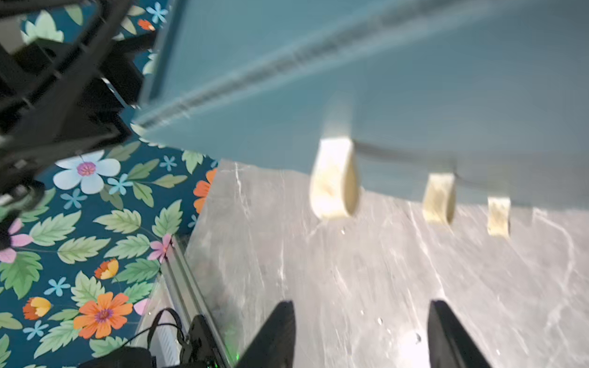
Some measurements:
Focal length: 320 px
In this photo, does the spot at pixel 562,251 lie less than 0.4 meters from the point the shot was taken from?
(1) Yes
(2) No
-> 1
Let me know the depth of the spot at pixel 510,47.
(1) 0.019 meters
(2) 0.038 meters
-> 2
